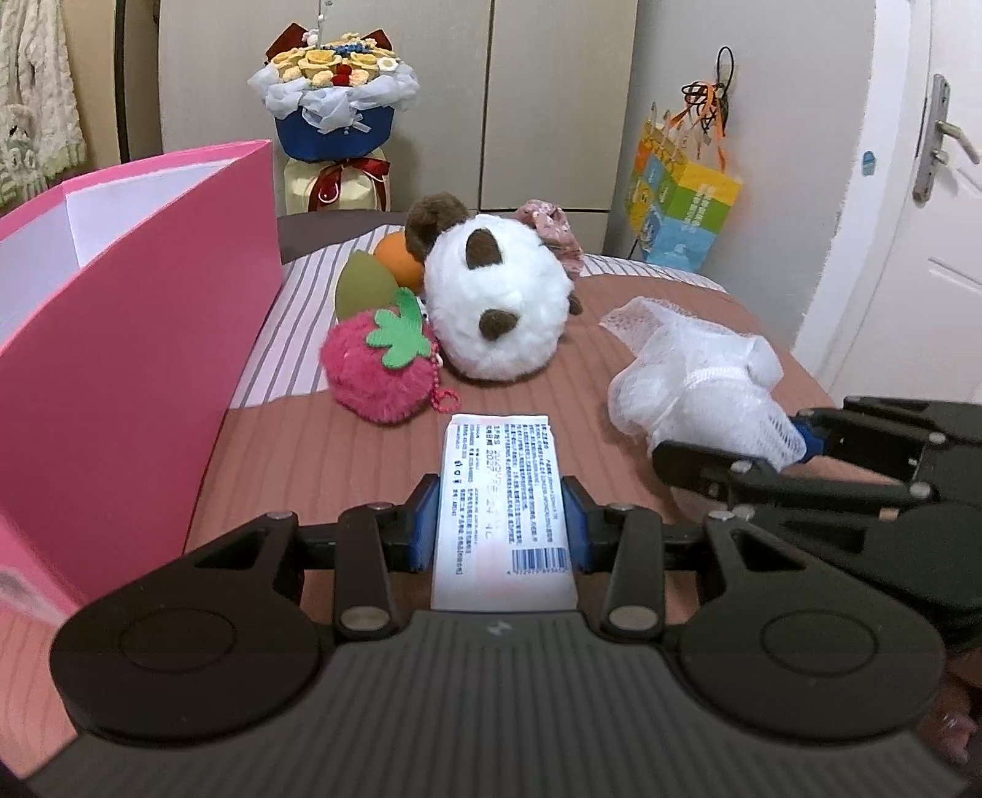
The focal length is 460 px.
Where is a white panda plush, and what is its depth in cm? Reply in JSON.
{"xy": [499, 300], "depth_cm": 20.7}
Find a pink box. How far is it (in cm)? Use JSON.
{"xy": [141, 275], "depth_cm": 11.6}
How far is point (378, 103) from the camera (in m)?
0.587
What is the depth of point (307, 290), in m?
0.308
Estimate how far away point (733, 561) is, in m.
0.072
